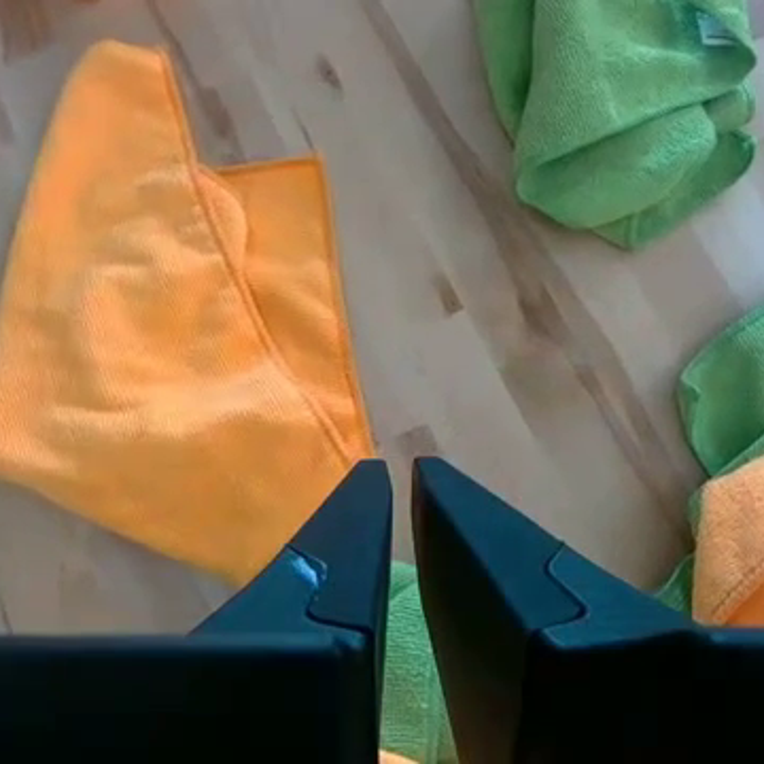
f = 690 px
If a printed copy of the photo were rotated by 180 degrees twice, where would the orange towel at 170,414 be, right or left? Answer: Left
Would the test x > width / 2 evaluate to true for the orange towel at 170,414? Answer: No
